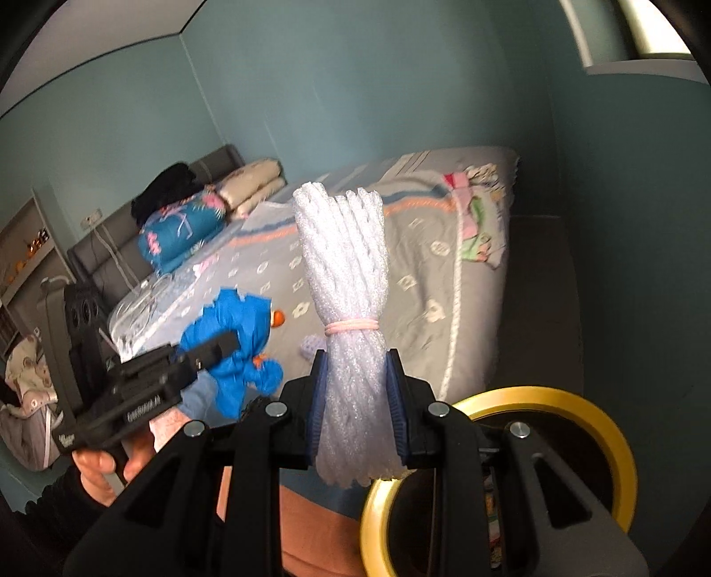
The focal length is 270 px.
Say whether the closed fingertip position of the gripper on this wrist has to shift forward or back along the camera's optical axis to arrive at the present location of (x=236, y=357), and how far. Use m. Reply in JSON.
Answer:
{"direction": "forward", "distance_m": 0.052}

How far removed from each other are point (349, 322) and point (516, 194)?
171.0 centimetres

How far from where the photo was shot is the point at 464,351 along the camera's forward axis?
0.405 m

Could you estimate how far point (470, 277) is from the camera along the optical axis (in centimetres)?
51.5

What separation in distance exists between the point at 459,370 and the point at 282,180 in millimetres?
2250

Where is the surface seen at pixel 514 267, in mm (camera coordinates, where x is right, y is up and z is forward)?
(754, 97, 1156)

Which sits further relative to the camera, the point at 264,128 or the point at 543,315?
the point at 264,128

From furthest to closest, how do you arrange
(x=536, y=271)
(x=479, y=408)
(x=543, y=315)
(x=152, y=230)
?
(x=152, y=230) > (x=536, y=271) > (x=543, y=315) > (x=479, y=408)

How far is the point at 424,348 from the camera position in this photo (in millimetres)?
404

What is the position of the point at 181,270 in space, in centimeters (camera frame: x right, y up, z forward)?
(-108.2, 11.0, 143.1)

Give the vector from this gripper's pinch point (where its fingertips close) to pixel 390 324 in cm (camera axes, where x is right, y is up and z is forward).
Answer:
(5.8, -2.8, 35.3)

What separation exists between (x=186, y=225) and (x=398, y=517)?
1.780 metres

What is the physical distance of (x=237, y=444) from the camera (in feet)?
0.209

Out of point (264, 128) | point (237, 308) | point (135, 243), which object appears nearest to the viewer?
point (237, 308)

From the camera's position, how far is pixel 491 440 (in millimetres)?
68

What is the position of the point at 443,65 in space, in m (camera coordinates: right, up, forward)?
(0.478, 1.234, 1.084)

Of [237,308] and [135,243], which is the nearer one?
[237,308]

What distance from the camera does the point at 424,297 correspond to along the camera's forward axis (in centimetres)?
48.9

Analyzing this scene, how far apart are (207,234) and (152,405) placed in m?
1.809

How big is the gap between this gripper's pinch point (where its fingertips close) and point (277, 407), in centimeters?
5.7

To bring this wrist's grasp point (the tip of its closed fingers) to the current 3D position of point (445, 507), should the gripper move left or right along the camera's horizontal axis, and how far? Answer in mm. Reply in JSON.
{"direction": "right", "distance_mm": 19}

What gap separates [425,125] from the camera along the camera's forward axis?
1406 millimetres

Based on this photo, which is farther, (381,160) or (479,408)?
(381,160)

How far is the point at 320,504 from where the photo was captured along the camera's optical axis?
0.259 m

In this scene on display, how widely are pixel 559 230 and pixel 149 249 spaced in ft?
8.135

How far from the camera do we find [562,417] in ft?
0.660

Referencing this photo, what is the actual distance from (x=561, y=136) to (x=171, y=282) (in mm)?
2303
